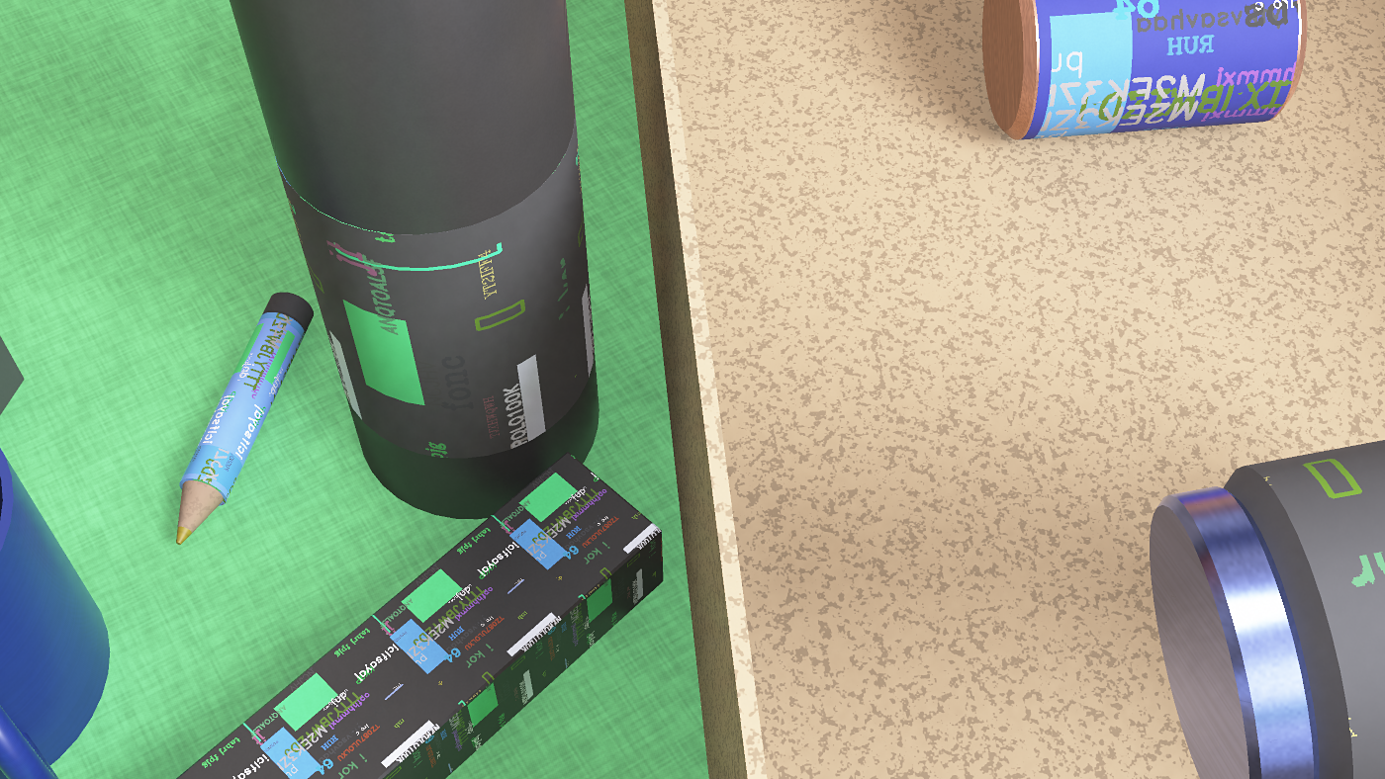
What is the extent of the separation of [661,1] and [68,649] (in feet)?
0.890

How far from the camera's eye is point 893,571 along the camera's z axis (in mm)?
585

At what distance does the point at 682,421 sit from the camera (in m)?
0.532

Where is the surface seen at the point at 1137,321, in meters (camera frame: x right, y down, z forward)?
(0.168, -0.026, 0.646)

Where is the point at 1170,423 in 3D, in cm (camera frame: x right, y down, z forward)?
(17.4, 1.2, 62.0)

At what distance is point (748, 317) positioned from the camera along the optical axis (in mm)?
648

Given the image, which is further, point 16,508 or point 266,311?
point 266,311

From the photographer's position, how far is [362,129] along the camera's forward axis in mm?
440

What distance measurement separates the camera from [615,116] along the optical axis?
71.2 centimetres

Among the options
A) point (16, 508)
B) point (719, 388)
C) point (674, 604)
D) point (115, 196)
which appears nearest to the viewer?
point (16, 508)

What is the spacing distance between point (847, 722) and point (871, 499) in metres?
0.085

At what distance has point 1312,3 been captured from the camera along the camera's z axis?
74.6cm

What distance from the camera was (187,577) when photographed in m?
0.587

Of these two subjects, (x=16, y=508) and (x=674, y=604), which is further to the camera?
(x=674, y=604)

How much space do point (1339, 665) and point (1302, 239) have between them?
1.160ft

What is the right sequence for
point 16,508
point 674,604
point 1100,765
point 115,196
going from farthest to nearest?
point 115,196
point 674,604
point 1100,765
point 16,508

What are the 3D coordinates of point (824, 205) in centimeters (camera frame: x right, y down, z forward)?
(5.3, -7.3, 68.0)

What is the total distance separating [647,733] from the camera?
55.5 centimetres

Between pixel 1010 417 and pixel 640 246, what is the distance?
0.523 feet

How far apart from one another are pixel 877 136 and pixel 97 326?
31.7cm

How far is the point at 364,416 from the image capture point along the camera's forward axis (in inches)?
22.48

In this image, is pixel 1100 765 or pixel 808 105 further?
pixel 808 105

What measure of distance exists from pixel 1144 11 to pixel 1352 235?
124 mm
